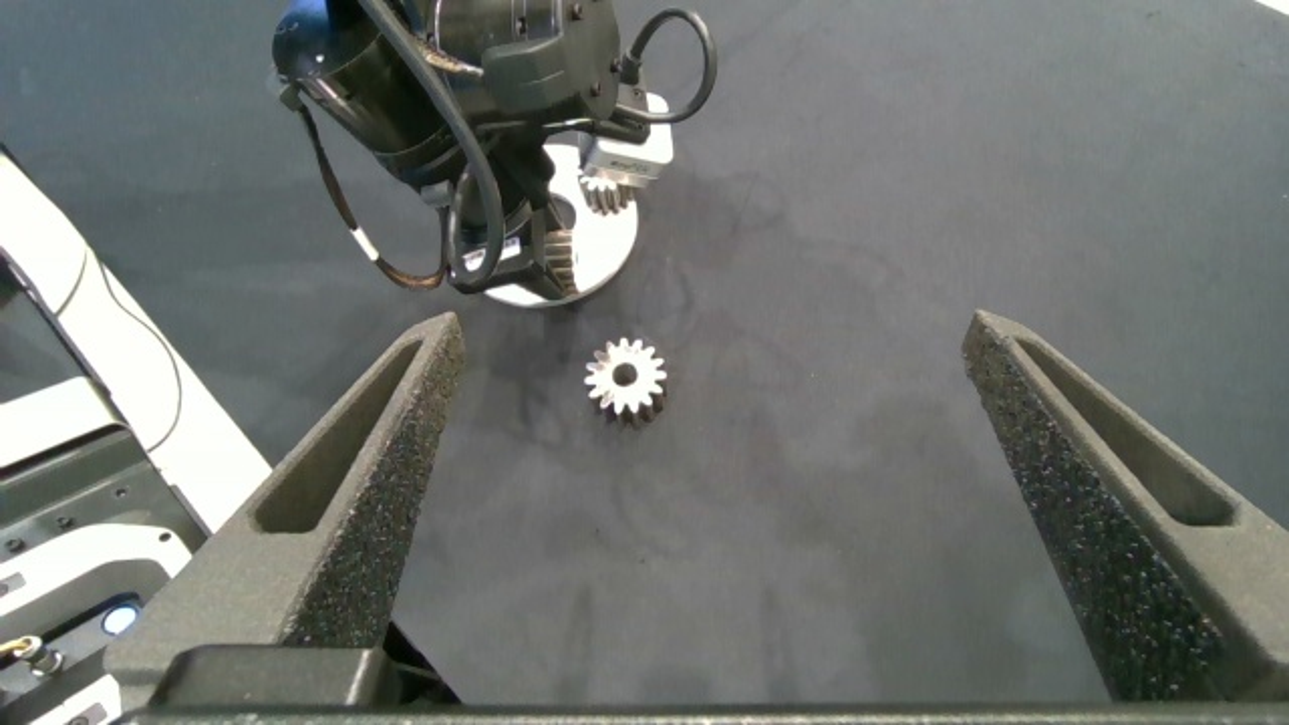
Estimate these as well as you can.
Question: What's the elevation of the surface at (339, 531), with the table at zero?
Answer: 32.7 centimeters

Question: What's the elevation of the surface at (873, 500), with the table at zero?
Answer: 0.0 centimeters

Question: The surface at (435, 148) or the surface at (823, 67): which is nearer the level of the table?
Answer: the surface at (823, 67)

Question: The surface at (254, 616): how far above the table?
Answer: 33.4 centimeters

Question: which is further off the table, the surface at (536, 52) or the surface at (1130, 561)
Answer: the surface at (1130, 561)

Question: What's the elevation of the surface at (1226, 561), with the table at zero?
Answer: 32.7 centimeters

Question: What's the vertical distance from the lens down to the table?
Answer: 40.4 centimeters

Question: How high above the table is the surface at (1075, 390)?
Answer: 30.6 centimeters

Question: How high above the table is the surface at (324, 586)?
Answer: 32.9 centimeters

